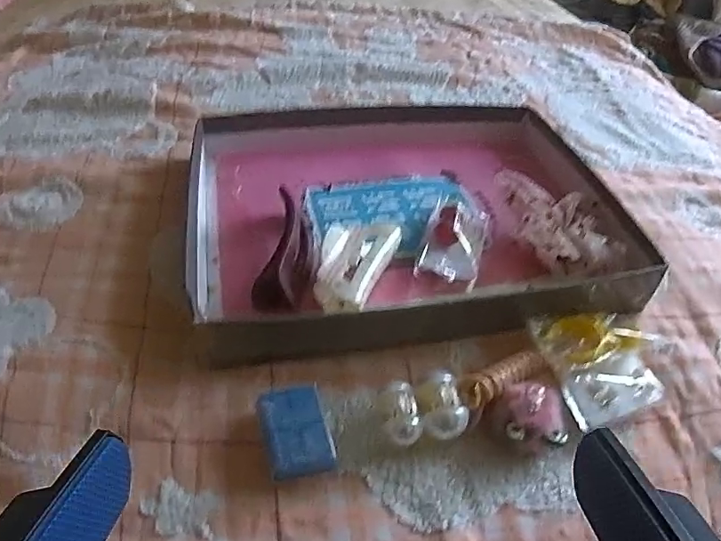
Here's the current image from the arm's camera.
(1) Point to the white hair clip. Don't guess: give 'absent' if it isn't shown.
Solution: column 350, row 260
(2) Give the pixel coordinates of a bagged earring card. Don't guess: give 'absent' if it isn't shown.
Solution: column 612, row 389
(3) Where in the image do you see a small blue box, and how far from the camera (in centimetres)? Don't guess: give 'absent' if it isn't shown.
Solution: column 297, row 433, 25 cm
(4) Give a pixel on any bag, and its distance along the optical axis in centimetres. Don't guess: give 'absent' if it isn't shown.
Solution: column 586, row 335, 30 cm
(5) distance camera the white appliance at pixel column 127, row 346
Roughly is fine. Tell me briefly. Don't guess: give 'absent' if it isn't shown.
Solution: absent
